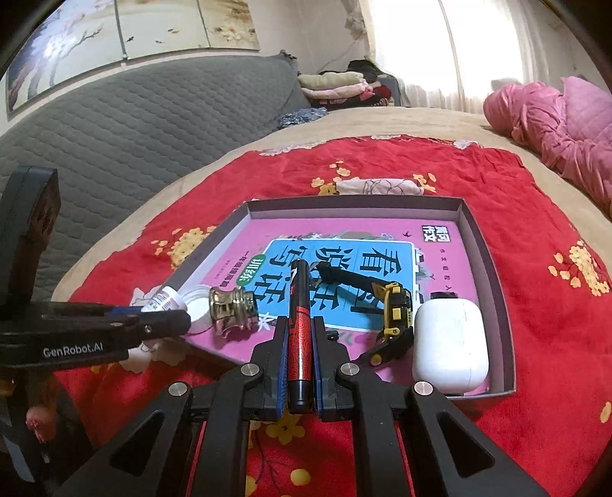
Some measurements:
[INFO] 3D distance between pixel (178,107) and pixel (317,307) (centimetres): 98.9
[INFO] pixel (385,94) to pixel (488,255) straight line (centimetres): 232.9
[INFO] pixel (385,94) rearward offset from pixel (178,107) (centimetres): 101.6
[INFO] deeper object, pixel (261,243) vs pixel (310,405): pixel (261,243)
